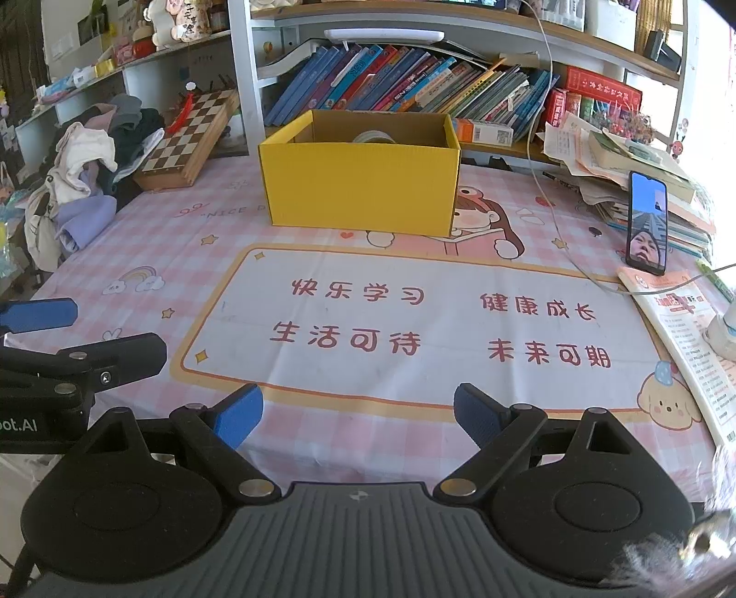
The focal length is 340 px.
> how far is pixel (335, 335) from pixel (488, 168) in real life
0.504 meters.
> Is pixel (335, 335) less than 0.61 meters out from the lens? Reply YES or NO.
YES.
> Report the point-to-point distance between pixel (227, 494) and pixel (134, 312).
0.369 meters.
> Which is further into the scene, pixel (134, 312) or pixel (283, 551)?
Pixel (134, 312).
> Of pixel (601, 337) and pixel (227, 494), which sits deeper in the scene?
Pixel (601, 337).
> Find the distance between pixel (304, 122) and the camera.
0.494 meters.
